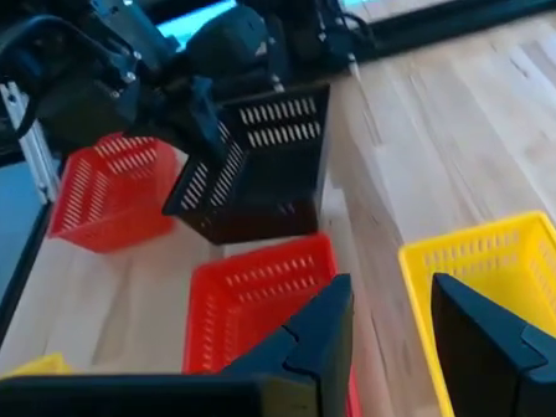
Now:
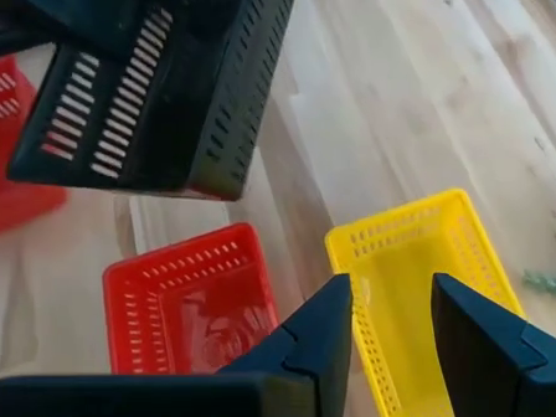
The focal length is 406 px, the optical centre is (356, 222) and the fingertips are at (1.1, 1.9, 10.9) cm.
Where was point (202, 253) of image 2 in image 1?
[281, 265]
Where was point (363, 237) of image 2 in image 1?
[437, 260]
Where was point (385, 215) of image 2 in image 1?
[458, 235]
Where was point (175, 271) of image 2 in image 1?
[255, 281]
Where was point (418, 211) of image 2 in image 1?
[494, 235]
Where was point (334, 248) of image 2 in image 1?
[407, 266]
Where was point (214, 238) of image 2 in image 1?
[292, 249]
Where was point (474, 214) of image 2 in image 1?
out of view
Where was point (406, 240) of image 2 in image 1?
[484, 270]
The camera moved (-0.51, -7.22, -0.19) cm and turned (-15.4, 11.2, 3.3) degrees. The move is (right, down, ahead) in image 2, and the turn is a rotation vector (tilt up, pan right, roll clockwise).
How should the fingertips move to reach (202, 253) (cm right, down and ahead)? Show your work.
Same point in image 1: (281, 265)
Lens distortion: small
Corrected for the turn = (281, 265) rotated by (15.4, -11.2, -3.3) degrees = (193, 161)
Shift in y = 161 − 253 = -92 px
Pixels from centre = 161 − 222 = -61 px
Depth = (focal length × move down − pixels from centre × move ahead) / shift = (406 × (-7.22) − (-61) × (-0.19)) / (-92) = (-2931.32 − 11.59) / (-92) = -2942.91 / (-92) = 32.0 cm
Right of the camera = (x − centre x) × depth / focal length = (202 − 356) × 32.0 / 406 = -12.1 cm
Down from the camera = (y − centre y) × depth / focal length = (253 − 222) × 32.0 / 406 = 2.4 cm
Offset = (right, down, depth) − fingertips = (-12.1, 2.4, 32.0) − (1.1, 1.9, 10.9) = (-13.2, 0.5, 21.1) cm
Between the fingers? no
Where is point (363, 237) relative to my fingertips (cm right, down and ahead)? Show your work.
Same point in image 1: (437, 260)
Lens distortion: small
Corrected for the turn = (437, 260) rotated by (15.4, -11.2, -3.3) degrees = (356, 148)
Shift in y = 148 − 237 = -89 px
Pixels from centre = 148 − 222 = -74 px
Depth = (focal length × move down − pixels from centre × move ahead) / shift = (406 × (-7.22) − (-74) × (-0.19)) / (-89) = (-2931.32 − 14.06) / (-89) = -2945.38 / (-89) = 33.1 cm
Right of the camera = (x − centre x) × depth / focal length = (363 − 356) × 33.1 / 406 = 0.6 cm
Down from the camera = (y − centre y) × depth / focal length = (237 − 222) × 33.1 / 406 = 1.2 cm
Offset = (right, down, depth) − fingertips = (0.6, 1.2, 33.1) − (1.1, 1.9, 10.9) = (-0.5, -0.7, 22.2) cm
Between the fingers? no
